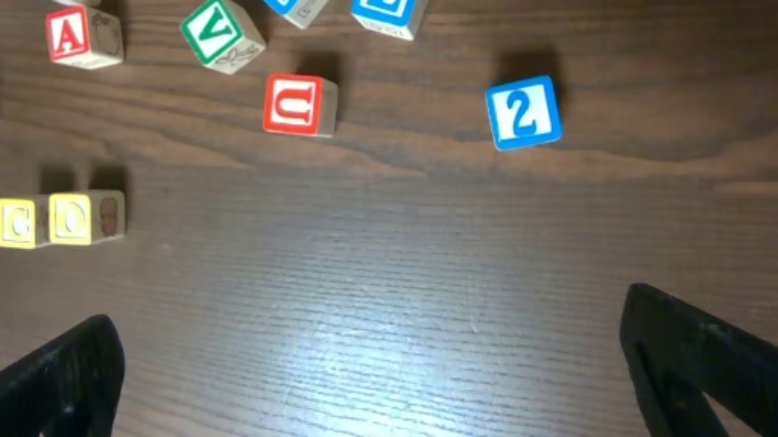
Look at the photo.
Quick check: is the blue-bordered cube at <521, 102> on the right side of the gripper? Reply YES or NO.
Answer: YES.
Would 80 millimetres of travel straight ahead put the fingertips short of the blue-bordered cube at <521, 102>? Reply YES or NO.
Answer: YES.
